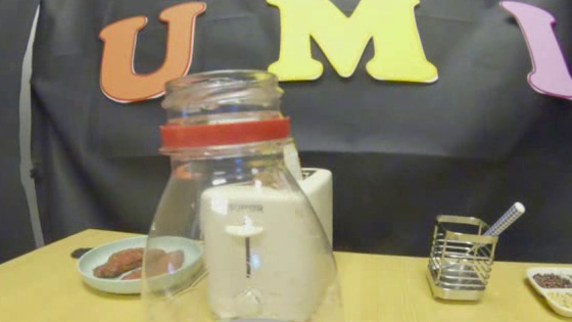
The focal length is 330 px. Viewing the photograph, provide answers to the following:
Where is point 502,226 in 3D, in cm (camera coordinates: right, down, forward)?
(24.5, 6.5, 31.6)

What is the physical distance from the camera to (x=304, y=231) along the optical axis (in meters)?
0.088

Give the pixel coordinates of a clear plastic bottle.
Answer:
(246, 271)

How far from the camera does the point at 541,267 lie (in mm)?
380

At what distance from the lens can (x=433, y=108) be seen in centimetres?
60.1

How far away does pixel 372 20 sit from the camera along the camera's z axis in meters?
0.647

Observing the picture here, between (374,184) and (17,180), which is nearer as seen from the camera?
(374,184)

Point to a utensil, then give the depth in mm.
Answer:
(461, 260), 354 mm

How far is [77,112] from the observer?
0.835 meters

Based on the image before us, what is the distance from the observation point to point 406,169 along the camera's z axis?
0.601 m

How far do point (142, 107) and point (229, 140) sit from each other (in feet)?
2.560

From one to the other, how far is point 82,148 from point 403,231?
2.754 feet

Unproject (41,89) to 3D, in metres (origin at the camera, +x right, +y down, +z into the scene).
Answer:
(-0.770, -0.334, 0.870)

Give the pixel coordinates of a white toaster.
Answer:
[320, 194]

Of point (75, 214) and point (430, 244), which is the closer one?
point (430, 244)

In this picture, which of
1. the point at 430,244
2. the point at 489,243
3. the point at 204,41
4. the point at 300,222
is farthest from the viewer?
the point at 204,41

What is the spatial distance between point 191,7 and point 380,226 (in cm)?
74.6

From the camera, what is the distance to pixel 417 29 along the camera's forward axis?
62.2 cm

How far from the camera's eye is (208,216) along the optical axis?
0.267 ft
